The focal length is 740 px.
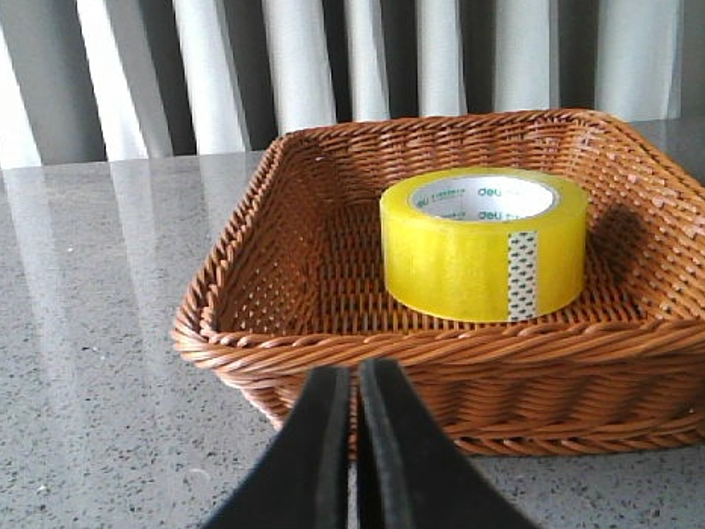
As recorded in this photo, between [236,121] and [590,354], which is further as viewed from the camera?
[236,121]

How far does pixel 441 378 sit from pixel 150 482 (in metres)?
0.13

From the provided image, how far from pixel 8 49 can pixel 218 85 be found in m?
0.20

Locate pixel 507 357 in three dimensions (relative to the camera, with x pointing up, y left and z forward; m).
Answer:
(-0.031, -0.052, 0.250)

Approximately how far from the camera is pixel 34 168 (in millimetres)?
768

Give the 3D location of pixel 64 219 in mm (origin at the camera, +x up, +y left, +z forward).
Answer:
(37, 237, 618)

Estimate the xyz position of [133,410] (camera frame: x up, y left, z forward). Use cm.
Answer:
(-6.8, 10.2, 35.5)

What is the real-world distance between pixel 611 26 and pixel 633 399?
1.794 ft

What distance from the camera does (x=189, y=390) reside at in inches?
14.39

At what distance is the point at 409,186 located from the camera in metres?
0.42

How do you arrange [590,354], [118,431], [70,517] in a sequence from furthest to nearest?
1. [118,431]
2. [70,517]
3. [590,354]

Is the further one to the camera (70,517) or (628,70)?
(628,70)

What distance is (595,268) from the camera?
426 mm

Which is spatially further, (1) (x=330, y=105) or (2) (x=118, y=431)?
(1) (x=330, y=105)

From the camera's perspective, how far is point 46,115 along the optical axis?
76.6 centimetres

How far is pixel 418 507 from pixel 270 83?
75.2cm

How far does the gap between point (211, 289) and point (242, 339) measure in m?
0.05

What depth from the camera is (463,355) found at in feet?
0.82

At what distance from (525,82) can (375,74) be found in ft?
0.50

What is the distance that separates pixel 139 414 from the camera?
35.2 cm

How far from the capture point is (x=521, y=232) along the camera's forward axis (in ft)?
1.13

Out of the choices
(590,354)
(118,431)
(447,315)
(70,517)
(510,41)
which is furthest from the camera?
(510,41)

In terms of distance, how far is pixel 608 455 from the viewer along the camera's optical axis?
0.977 feet
